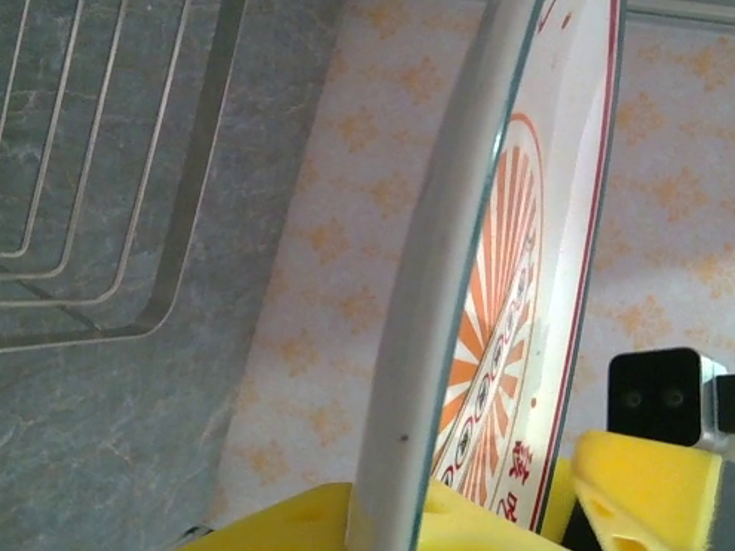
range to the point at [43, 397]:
15 inches
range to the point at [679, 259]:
24 inches
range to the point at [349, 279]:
28 inches
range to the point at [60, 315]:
15 inches
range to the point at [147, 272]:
18 inches
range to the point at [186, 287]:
20 inches
